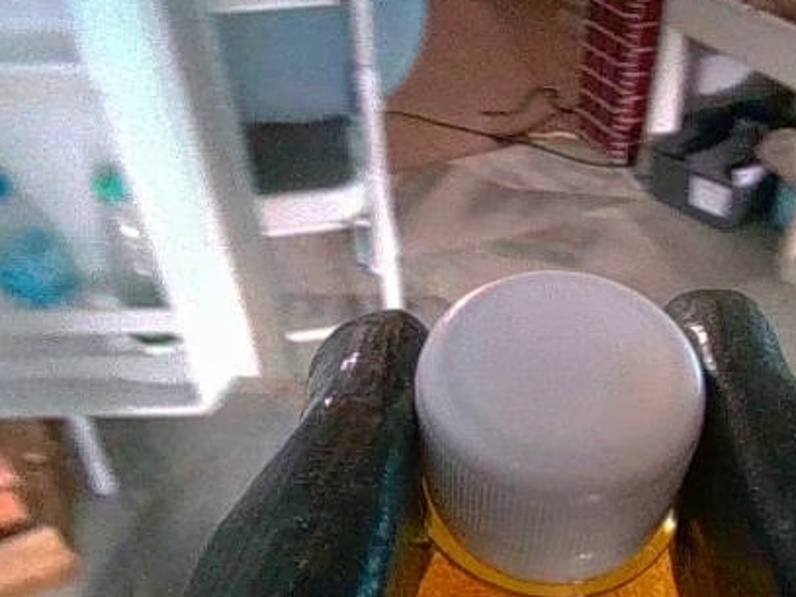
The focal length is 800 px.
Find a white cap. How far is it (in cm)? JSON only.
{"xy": [556, 384], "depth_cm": 7.6}
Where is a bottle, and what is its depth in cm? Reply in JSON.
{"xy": [26, 257], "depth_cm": 70.3}
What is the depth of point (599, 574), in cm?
8.4
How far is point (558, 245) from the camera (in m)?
1.437
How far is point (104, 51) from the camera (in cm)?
52.7
